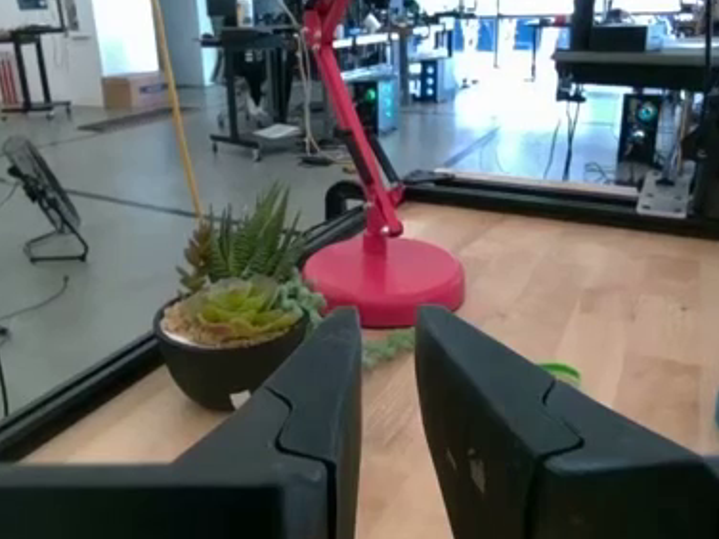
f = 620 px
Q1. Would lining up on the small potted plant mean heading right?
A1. Nope

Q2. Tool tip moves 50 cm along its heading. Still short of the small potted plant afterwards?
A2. Nope

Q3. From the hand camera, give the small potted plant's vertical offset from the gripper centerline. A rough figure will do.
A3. Down: 13 cm

